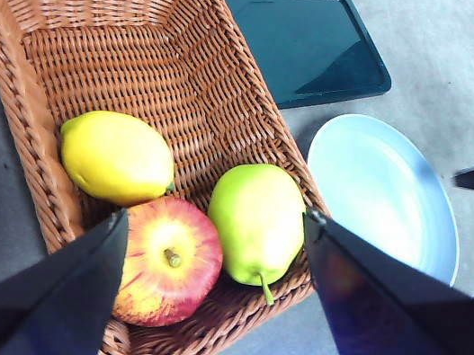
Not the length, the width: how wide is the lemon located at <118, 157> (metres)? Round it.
0.07
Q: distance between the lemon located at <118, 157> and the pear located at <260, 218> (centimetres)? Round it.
10
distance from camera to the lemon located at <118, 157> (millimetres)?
252
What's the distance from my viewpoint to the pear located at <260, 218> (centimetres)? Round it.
26
